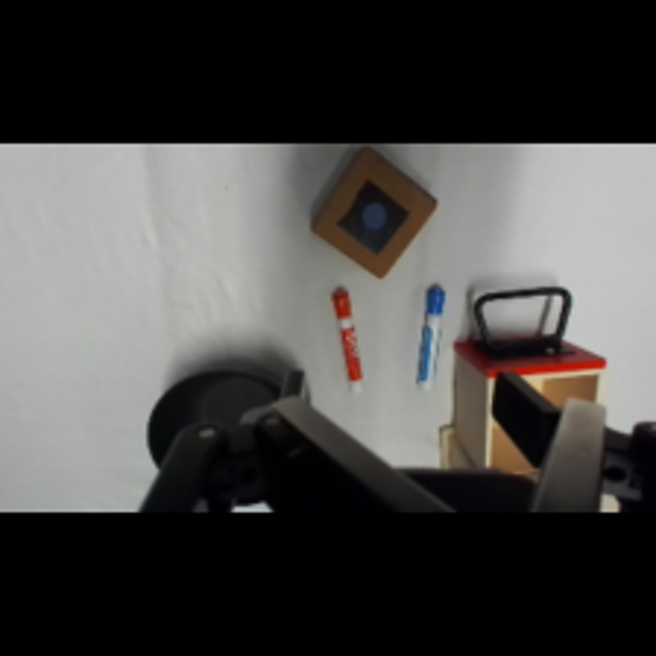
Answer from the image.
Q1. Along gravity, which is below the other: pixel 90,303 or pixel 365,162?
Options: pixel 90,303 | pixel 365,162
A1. pixel 90,303

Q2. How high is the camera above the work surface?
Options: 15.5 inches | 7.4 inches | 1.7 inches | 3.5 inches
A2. 15.5 inches

